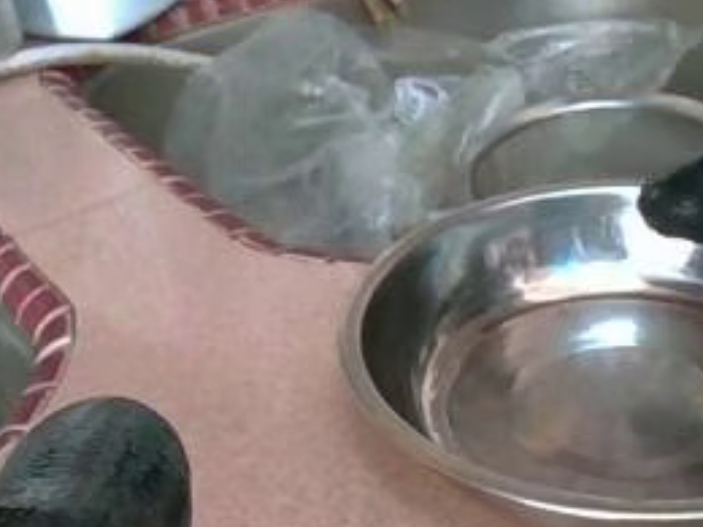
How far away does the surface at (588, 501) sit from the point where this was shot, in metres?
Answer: 0.228 metres.
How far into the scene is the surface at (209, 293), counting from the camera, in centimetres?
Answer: 35.1 centimetres.
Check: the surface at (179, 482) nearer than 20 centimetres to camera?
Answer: Yep.
